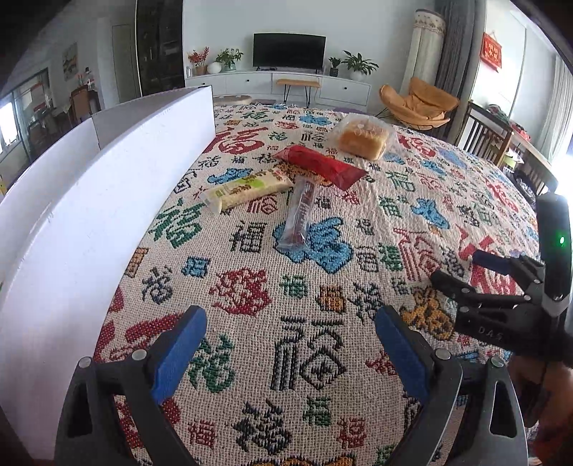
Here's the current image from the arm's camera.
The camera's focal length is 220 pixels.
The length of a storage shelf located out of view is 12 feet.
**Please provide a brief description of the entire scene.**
Several wrapped items, including a red one and a clear bag with tan contents, lie on a surface covered in a colourful motif pattern, beside a large white open container. Dark gripper fingers with blue inner pads extend from the bottom edge, and another dark mechanical device is visible on the right. A living area with a screen, potted plants and a tan-orange chair can be seen in the background.

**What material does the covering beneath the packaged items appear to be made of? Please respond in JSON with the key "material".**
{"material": "woven fabric"}

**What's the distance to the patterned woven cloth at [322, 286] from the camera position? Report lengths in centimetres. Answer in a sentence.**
It's about 17.2 cm away.

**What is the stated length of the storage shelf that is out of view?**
The stated length of the storage shelf is 12 feet.

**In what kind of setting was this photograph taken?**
A home-like indoor living area

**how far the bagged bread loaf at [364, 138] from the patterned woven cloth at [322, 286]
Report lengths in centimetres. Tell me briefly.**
About 24.7 cm apart.

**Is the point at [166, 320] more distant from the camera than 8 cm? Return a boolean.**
True

